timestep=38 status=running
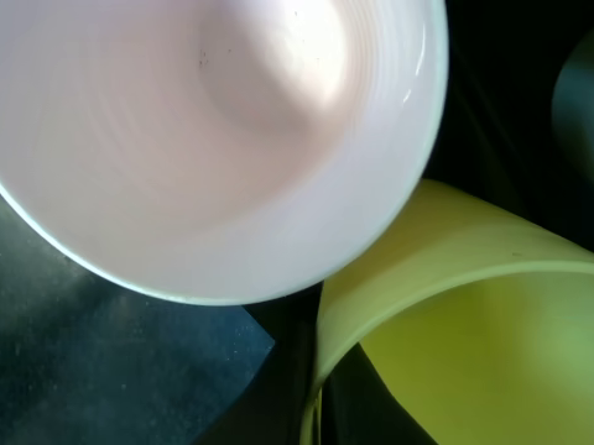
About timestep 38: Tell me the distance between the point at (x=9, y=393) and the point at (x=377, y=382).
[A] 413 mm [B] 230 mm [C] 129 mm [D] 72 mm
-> [B] 230 mm
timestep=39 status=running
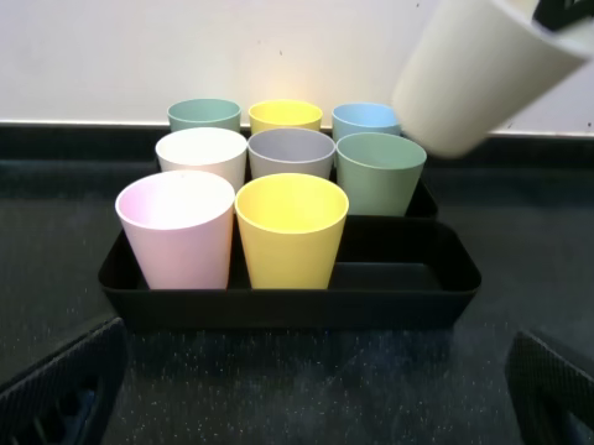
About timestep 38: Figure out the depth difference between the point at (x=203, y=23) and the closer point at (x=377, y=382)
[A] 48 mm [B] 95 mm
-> [A] 48 mm
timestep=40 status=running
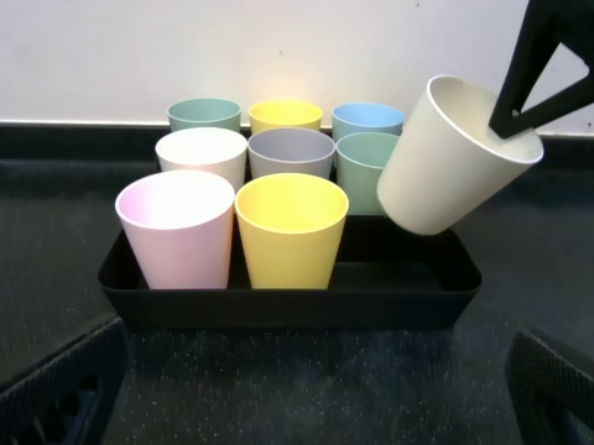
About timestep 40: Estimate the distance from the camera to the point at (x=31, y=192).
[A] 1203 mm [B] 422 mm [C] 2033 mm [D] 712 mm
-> [B] 422 mm
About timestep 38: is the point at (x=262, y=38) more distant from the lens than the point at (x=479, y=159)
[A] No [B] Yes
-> [A] No
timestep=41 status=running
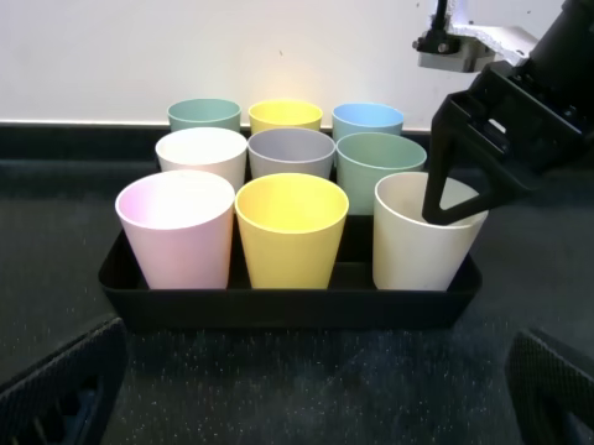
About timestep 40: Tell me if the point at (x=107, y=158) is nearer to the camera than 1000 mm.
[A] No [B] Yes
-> [B] Yes
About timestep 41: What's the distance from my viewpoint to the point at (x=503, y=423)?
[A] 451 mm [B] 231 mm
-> [B] 231 mm
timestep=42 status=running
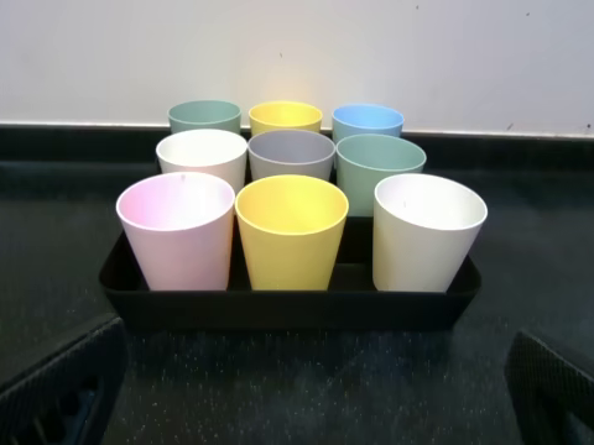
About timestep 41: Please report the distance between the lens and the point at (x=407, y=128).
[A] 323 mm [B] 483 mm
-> [B] 483 mm
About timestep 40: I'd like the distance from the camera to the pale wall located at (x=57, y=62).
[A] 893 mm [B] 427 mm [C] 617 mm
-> [B] 427 mm
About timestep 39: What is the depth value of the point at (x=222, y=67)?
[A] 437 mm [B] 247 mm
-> [A] 437 mm
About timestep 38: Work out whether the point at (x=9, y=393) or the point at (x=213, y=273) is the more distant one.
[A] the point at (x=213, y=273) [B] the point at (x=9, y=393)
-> [B] the point at (x=9, y=393)
